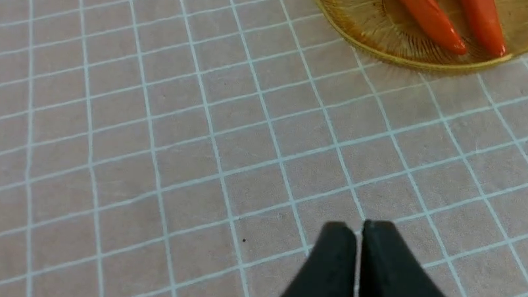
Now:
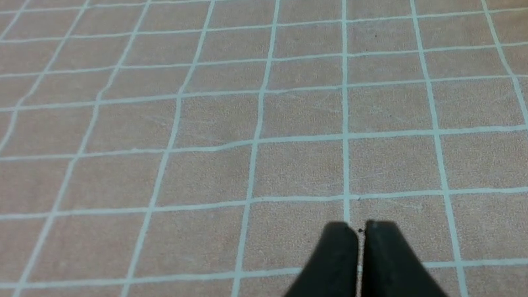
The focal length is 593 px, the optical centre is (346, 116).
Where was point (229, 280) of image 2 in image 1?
[169, 292]
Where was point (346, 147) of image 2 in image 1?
[224, 182]
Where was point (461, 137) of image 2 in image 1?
[296, 160]
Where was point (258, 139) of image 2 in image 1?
[160, 189]
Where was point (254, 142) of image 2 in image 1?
[158, 192]
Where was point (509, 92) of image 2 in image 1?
[322, 119]
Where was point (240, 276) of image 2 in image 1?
[175, 287]
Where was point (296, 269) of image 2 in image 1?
[210, 274]
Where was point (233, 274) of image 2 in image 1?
[170, 287]
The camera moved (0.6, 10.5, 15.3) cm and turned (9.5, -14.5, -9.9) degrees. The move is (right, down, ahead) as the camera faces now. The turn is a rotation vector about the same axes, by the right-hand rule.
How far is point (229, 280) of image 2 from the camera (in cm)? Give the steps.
Match in image 1: (169, 292)
Lens distortion: small
Without the rotation = (169, 292) rotated by (-9.5, 14.5, 9.9) degrees = (282, 372)
Parallax in y = 372 − 280 = 92 px
Pixels from centre = 372 − 116 = 256 px
Depth = (focal length × move down − pixels from centre × move ahead) ÷ parallax = (593 × 10.5 − 256 × 15.3) ÷ 92 = (6226.5 − 3916.8) ÷ 92 = 2309.7 ÷ 92 = 25.1 cm
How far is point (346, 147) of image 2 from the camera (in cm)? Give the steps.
Match in image 1: (224, 182)
Lens distortion: small
Without the rotation = (224, 182) rotated by (-9.5, 14.5, 9.9) degrees = (356, 272)
Parallax in y = 272 − 147 = 125 px
Pixels from centre = 272 − 116 = 156 px
Depth = (focal length × move down − pixels from centre × move ahead) ÷ parallax = (593 × 10.5 − 156 × 15.3) ÷ 125 = (6226.5 − 2386.8) ÷ 125 = 3839.7 ÷ 125 = 30.7 cm
